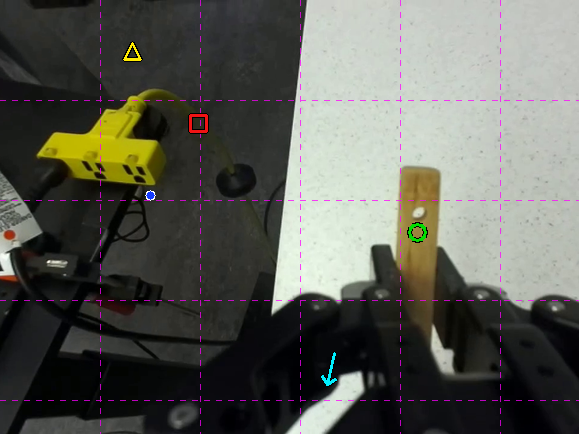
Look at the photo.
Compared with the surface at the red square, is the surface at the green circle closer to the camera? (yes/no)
yes
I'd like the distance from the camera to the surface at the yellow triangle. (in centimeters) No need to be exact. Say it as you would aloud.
one hundred seventy-four centimetres
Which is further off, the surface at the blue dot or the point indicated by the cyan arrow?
the surface at the blue dot
